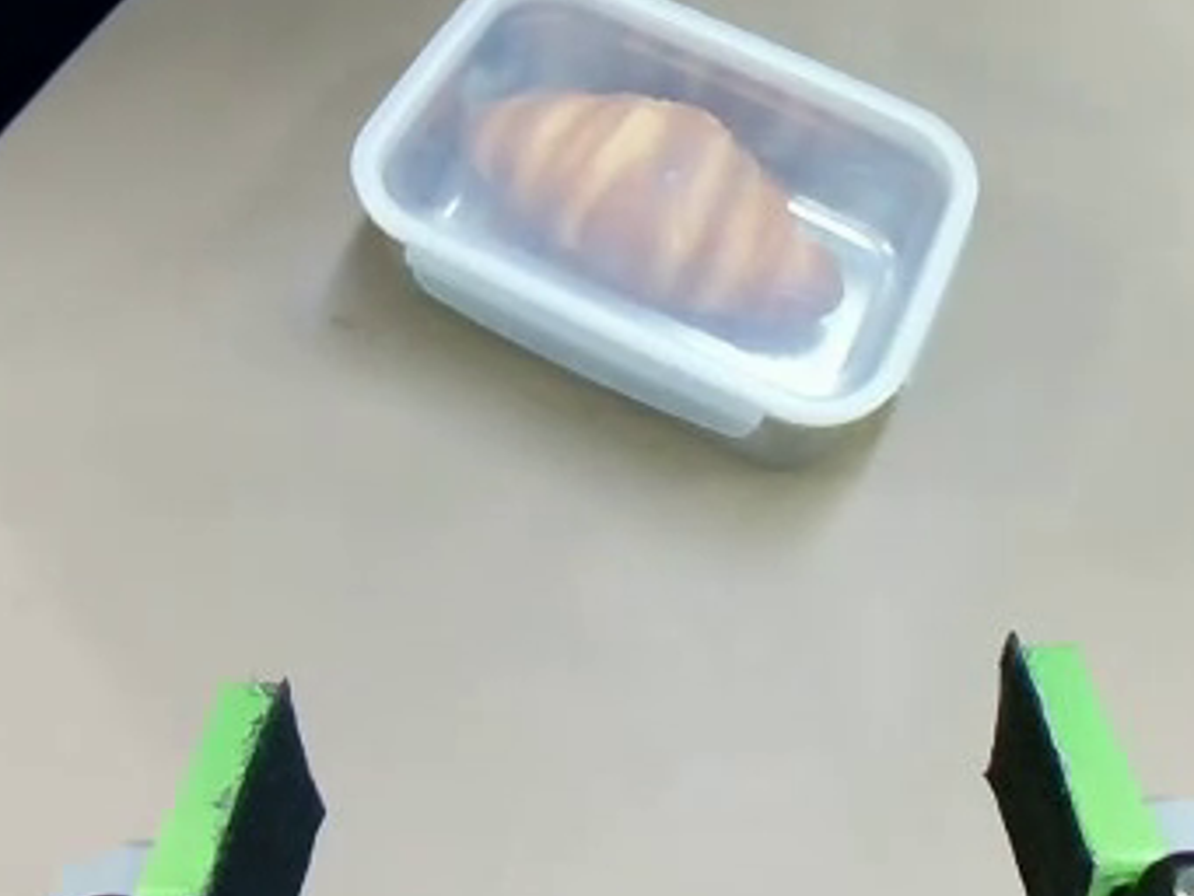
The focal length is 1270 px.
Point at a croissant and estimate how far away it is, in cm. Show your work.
Pixel: (635, 183)
Edges: (486, 112), (840, 289)
Size in the image = sqrt((840 - 486)^2 + (289 - 112)^2) = 396 px
Physical size ≈ 14.3 cm
Depth = focal length * physical size / size in the image = 1270 * 14.3 / 396 = 45.9 cm
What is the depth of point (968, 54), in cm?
53.1
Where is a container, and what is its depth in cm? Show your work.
Pixel: (870, 173)
Edges: (400, 80), (928, 324)
Size in the image = sqrt((928 - 400)^2 + (324 - 80)^2) = 582 px
Physical size ≈ 19.3 cm
Depth = focal length * physical size / size in the image = 1270 * 19.3 / 582 = 42.1 cm
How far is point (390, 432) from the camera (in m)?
0.418
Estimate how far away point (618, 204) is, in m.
0.430
